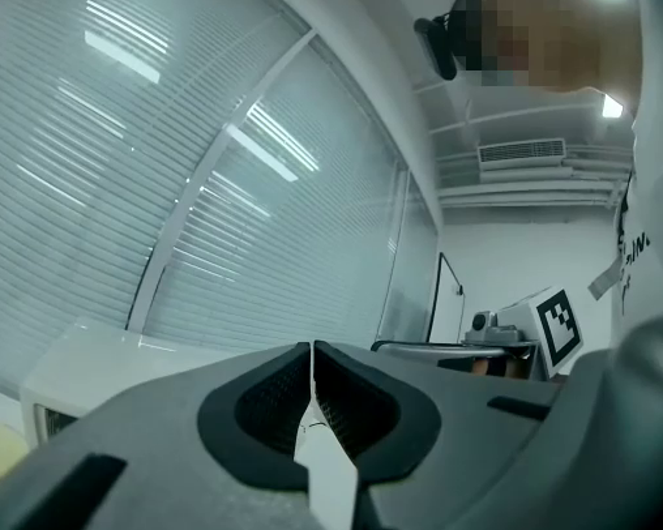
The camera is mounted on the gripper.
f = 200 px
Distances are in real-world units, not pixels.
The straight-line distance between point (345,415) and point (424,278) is 1832 millimeters.
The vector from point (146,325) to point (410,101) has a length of 2195 millimeters.
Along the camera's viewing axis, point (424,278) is 1718 millimeters out.
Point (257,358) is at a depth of 85 millimeters.
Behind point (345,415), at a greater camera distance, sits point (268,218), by 450 millimeters.
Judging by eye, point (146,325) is 310 millimeters from the camera.
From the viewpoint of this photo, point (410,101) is 1365 millimeters away.
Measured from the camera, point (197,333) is 406 millimeters away.
